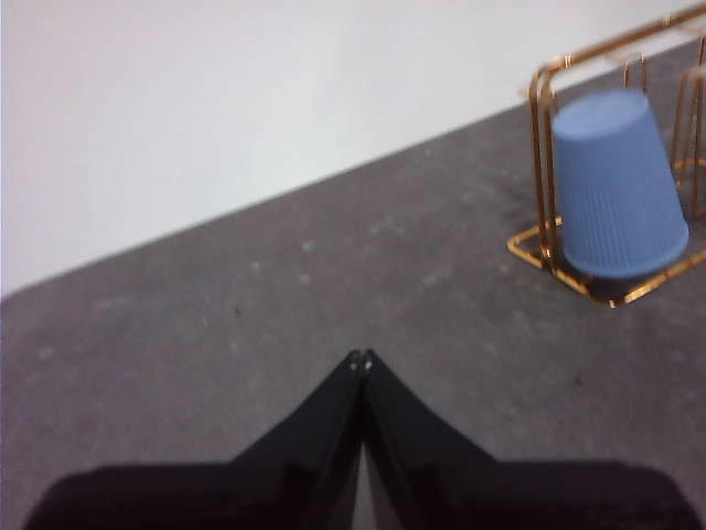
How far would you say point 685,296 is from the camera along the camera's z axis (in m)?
0.366

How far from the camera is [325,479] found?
0.268ft

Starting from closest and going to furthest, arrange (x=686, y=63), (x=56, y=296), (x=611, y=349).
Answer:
(x=611, y=349) → (x=56, y=296) → (x=686, y=63)

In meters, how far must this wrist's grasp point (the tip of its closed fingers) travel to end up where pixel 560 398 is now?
0.234

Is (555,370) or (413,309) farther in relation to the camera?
(413,309)

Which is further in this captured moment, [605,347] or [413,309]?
[413,309]

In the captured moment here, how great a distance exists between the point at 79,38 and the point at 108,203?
0.209 metres

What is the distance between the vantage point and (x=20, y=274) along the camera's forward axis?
70.3 centimetres

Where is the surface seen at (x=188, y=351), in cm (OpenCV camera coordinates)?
(-16.2, 8.1, 47.1)

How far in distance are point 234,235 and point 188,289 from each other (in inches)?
4.62

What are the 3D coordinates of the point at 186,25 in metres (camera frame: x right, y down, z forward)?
(-0.219, -0.302, 0.634)

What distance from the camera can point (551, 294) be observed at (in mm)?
406

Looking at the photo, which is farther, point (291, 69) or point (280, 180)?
point (280, 180)

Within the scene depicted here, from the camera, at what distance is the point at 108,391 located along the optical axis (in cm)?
45.0

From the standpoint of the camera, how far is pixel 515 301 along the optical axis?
40.9 centimetres

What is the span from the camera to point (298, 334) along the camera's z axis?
17.66 inches

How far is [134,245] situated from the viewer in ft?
2.402

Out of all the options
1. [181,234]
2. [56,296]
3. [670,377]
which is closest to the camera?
[670,377]

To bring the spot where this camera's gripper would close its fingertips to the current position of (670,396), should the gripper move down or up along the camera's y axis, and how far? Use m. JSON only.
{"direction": "down", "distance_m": 0.052}

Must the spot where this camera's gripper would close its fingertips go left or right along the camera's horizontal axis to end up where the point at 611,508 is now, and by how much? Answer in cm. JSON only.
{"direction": "right", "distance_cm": 2.6}

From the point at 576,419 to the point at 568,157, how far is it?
0.162 metres

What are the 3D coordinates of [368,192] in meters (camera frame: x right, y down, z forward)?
(0.010, -0.097, 0.666)

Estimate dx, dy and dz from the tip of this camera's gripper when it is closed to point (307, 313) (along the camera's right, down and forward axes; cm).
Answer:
(-5.1, 1.8, 34.1)

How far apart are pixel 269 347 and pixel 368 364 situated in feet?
1.108

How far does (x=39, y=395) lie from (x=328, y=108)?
0.503 metres

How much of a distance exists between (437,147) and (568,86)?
267mm

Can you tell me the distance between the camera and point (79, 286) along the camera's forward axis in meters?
0.654
